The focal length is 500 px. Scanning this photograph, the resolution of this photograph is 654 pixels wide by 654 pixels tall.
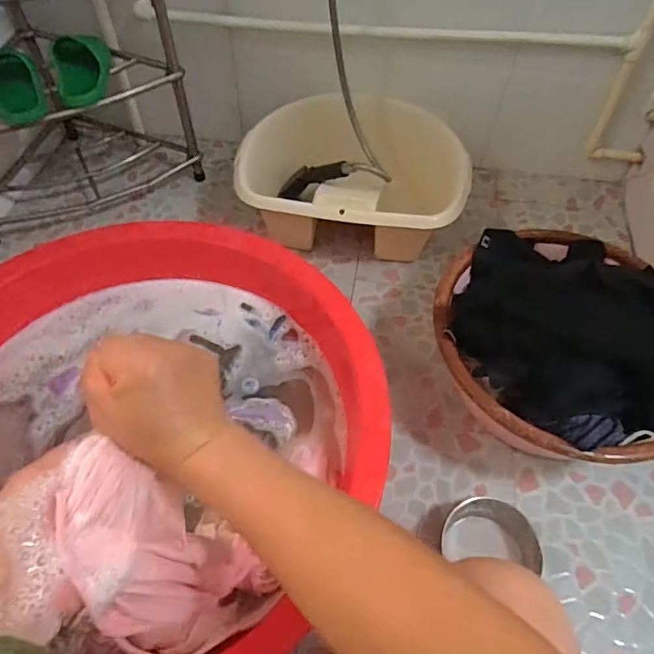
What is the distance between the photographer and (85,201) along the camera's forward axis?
1.080 metres

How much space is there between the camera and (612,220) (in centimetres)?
109.4

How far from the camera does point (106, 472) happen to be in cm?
29.6

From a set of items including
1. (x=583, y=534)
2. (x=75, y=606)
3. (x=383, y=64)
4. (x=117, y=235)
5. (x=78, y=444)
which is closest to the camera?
(x=75, y=606)

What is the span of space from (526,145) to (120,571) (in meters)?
1.133

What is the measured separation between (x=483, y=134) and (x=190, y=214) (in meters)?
0.677

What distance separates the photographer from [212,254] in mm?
870

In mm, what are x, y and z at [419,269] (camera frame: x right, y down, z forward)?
(189, -117, 1021)

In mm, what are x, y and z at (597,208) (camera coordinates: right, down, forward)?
(604, -265, 1117)

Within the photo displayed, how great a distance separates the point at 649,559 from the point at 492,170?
32.66 inches

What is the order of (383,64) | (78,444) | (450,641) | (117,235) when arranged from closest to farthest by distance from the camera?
(450,641)
(78,444)
(117,235)
(383,64)

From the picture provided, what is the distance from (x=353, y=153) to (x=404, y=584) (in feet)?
3.105

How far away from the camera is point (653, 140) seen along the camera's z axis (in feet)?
3.378

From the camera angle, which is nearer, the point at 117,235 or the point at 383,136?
the point at 117,235

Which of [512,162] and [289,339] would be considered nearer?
[289,339]

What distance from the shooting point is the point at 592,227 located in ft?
3.574

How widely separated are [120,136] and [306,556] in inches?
47.37

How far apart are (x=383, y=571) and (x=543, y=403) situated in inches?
20.22

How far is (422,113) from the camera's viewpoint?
1000 mm

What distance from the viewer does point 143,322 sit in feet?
2.739

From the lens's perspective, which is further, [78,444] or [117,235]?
[117,235]

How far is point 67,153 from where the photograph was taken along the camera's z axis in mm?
1162

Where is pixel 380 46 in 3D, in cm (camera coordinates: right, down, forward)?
(10.7, -56.0, 100.0)
